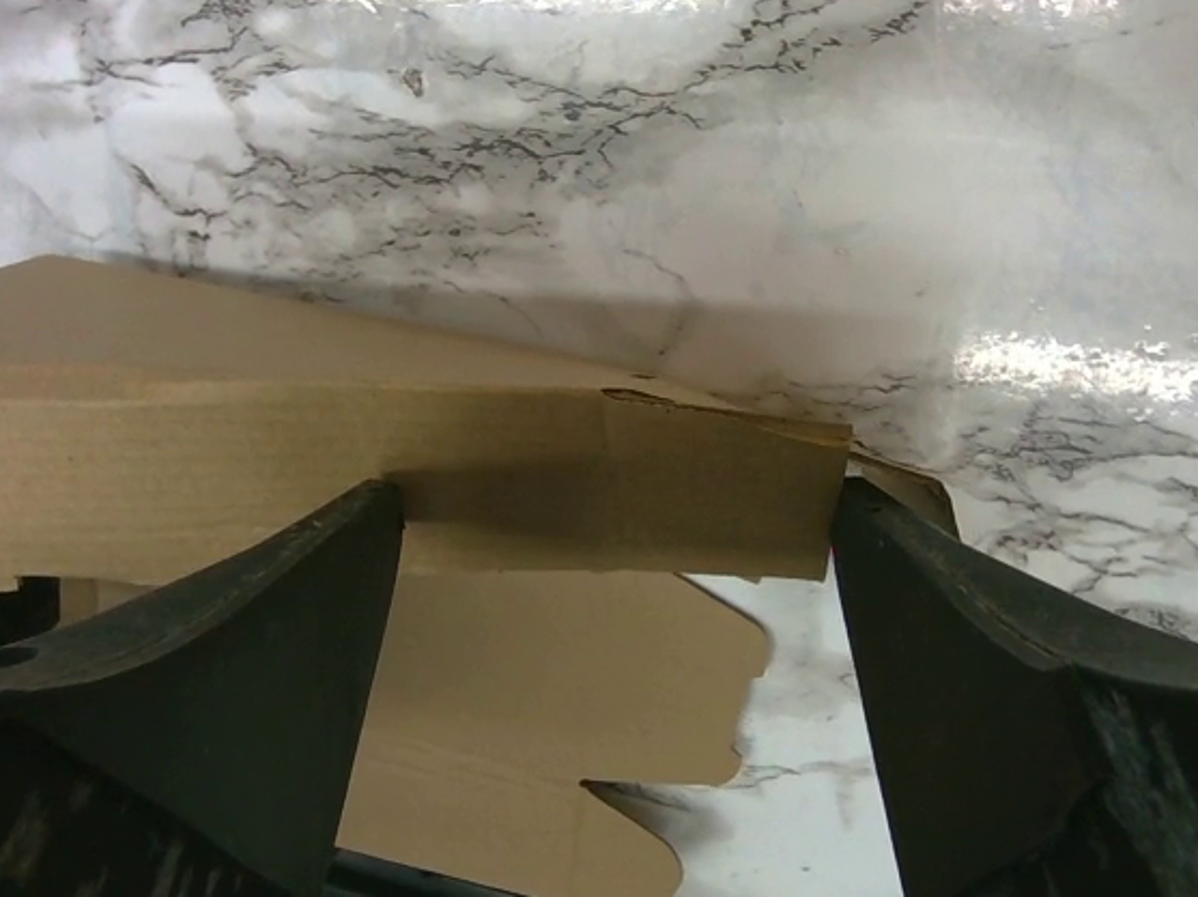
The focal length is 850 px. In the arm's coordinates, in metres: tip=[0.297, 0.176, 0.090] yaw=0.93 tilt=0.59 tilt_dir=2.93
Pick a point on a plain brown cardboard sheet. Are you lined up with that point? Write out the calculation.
Plain brown cardboard sheet: pixel (523, 687)
Spot straight below the gripper: (614, 493)
Error right in the image ≈ -0.054 m
Error up in the image ≈ -0.109 m
Image right, in the arm's axes = (cos(yaw), sin(yaw)) = (cos(0.93), sin(0.93)) = (0.598, 0.802)
Image up, in the arm's axes = (-sin(yaw), cos(yaw)) = (-0.802, 0.598)
Move = error right × image right + error up × image up = -0.054 × (0.598, 0.802) + (-0.109) × (-0.802, 0.598) = (0.055, -0.108) m
Goal = tip + move = (0.297, 0.176) + (0.055, -0.108) = (0.352, 0.068) m
Distance to move = √(0.055² + (-0.108)²) = 0.121 m
Lined up (within 0.02 m)? 0.121 ≥ 0.02, so no
